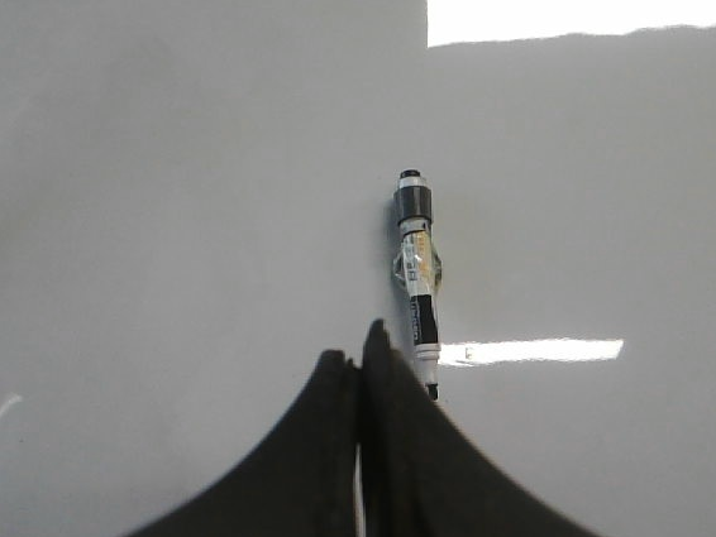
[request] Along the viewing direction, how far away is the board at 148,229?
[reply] ~40.2cm
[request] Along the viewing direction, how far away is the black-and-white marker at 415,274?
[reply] ~36.7cm
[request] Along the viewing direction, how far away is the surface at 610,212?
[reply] ~39.1cm
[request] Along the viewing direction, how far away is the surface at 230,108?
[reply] ~42.0cm
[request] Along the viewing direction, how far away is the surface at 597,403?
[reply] ~36.7cm
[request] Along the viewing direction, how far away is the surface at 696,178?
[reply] ~39.4cm
